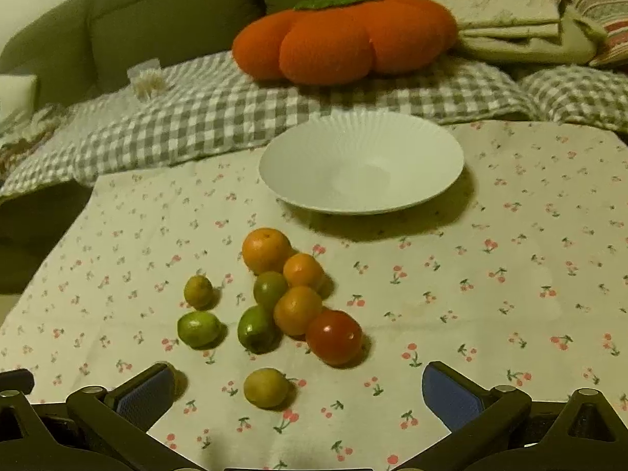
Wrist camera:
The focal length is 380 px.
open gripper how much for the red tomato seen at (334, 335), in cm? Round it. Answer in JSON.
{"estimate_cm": 4}
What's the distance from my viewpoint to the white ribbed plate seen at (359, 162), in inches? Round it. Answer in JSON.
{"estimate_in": 16}
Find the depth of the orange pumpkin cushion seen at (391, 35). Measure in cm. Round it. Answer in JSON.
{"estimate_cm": 41}
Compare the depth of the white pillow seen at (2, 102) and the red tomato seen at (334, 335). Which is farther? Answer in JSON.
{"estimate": "white pillow"}
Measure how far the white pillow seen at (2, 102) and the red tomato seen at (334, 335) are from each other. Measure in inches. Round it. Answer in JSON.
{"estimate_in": 54}
